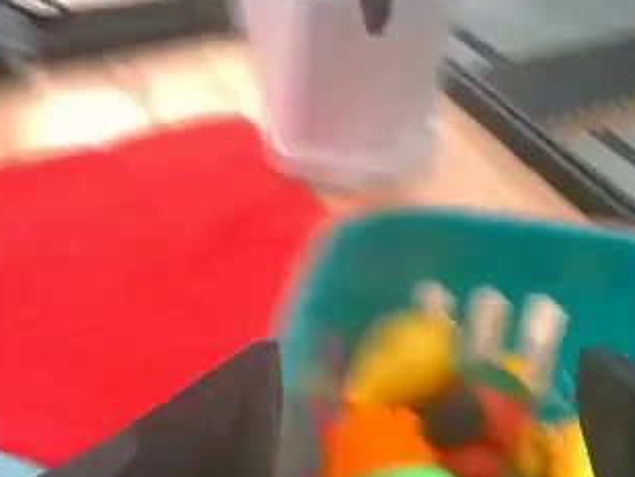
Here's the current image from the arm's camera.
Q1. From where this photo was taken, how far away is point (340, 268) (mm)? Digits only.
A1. 281

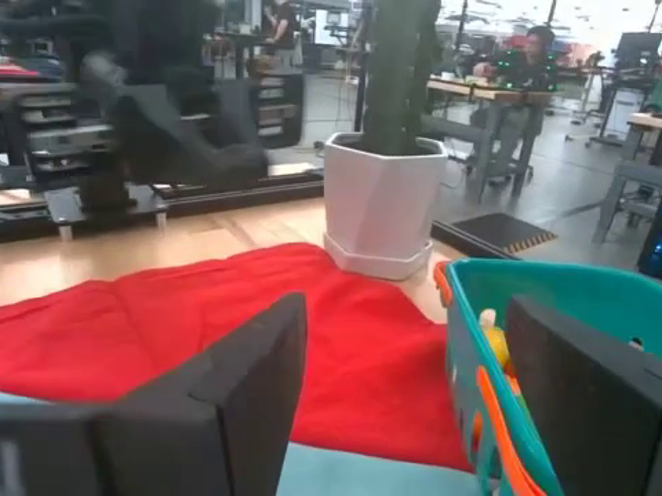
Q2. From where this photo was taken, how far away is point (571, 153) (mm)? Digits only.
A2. 5027

